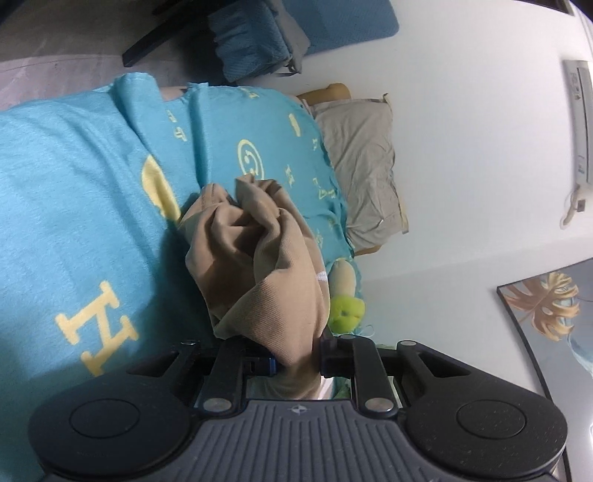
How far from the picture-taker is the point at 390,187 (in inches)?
47.60

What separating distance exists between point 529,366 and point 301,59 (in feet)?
5.267

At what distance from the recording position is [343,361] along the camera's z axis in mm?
99

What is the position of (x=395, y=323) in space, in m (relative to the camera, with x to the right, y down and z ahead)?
(0.469, 0.328, 1.317)

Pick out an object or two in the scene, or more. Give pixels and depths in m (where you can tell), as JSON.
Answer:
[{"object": "shirt", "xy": [267, 267]}, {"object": "grey pillow", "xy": [363, 171], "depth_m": 1.105}]

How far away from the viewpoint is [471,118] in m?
0.983

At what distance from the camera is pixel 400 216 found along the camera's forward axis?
127.8 centimetres

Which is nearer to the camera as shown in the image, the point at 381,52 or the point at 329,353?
the point at 329,353

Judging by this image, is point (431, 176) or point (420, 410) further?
point (431, 176)

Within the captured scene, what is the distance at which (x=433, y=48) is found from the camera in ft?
2.716

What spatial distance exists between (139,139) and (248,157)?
0.223m

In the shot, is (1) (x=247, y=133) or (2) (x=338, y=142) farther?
(2) (x=338, y=142)

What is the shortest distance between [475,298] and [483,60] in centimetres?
119.3

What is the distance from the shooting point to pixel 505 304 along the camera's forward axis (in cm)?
112.7

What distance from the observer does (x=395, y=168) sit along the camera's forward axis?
3.936 ft

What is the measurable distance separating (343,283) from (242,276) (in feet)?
1.988

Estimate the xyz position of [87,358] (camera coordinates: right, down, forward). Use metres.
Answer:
(-0.112, 0.052, 0.104)

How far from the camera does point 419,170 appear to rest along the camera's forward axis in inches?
46.49
